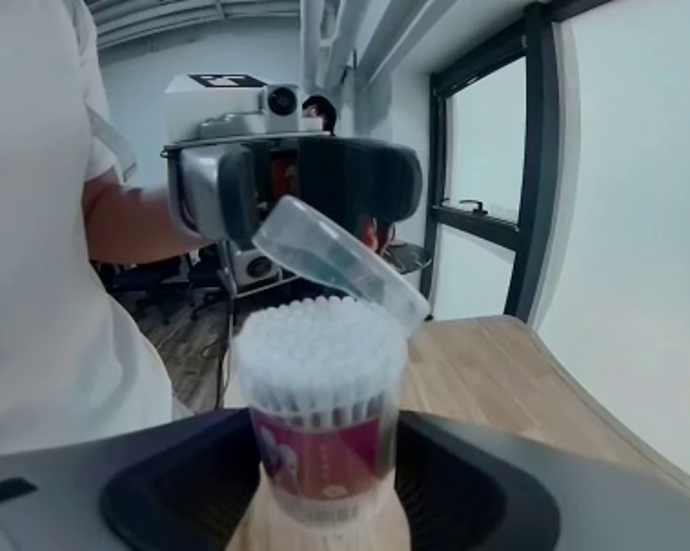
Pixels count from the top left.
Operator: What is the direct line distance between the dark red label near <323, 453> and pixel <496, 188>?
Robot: 1.420 metres
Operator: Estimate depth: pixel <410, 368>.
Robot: 0.539 metres
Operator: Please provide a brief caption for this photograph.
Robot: Robotic grippers handling a tub of cotton swabs
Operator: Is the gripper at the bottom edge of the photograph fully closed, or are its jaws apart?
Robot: Open, with its jaws apart
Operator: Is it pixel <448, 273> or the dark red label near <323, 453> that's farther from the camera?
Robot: pixel <448, 273>
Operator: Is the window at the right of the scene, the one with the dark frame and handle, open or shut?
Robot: The window appears to be shut.
